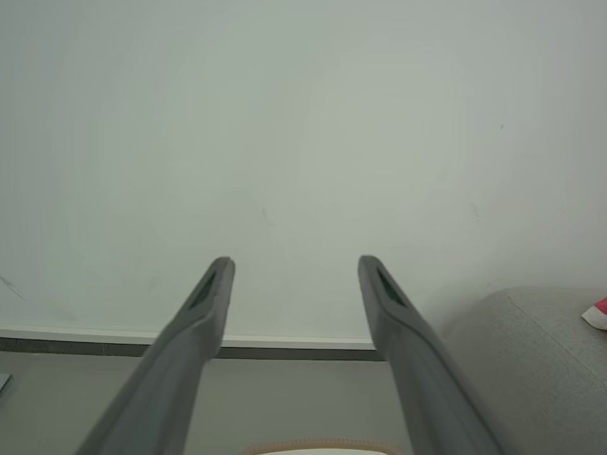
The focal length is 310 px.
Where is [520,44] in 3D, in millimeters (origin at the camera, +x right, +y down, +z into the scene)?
(361, -306, 526)

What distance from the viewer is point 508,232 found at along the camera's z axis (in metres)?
0.69

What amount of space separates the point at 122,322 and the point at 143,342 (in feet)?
0.21

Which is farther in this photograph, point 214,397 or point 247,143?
point 214,397

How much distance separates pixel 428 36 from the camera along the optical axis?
1.633ft

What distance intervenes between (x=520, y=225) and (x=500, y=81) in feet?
1.04

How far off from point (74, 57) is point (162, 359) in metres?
0.54

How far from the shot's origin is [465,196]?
0.63m

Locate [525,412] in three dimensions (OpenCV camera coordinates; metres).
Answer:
(0.345, 0.287, 0.466)

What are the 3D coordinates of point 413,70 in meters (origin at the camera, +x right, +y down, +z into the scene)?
(0.179, -0.256, 0.516)

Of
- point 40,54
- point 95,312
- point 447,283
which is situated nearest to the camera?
point 40,54

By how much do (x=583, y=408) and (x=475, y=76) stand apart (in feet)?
1.72

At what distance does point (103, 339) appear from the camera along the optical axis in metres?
0.62

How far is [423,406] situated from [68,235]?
0.64 meters

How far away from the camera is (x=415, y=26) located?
48.9cm

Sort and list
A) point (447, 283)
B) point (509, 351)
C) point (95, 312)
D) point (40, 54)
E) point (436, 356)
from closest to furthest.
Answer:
point (436, 356)
point (40, 54)
point (509, 351)
point (95, 312)
point (447, 283)

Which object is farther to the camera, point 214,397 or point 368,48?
point 214,397

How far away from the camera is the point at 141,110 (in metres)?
0.47

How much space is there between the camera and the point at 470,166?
1.991 feet

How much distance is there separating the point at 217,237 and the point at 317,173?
0.726ft

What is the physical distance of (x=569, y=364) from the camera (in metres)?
0.45

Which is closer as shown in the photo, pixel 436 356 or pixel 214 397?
pixel 436 356

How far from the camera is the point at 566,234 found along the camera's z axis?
28.42 inches
